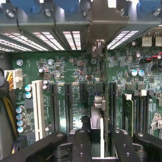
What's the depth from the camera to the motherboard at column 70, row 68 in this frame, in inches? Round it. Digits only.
7

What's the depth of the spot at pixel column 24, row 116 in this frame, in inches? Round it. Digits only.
7

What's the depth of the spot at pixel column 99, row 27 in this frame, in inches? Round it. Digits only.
3

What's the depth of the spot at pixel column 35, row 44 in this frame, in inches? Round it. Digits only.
5

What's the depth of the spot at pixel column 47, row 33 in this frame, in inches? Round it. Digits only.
4

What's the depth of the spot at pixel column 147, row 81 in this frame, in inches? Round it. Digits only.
7

